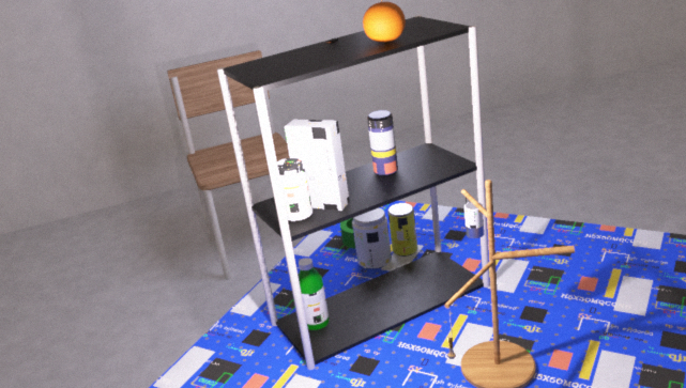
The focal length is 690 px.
point (425, 172) depth (from camera) (feet) = 4.8
the battery @ (473, 221) depth (from camera) (feet) = 4.2
the jar @ (371, 239) depth (from camera) (feet) = 5.5
the can @ (402, 230) depth (from camera) (feet) = 5.7
point (362, 322) depth (from camera) (feet) = 5.0
the box @ (320, 160) depth (from camera) (feet) = 4.4
point (152, 377) depth (from camera) (feet) = 8.0
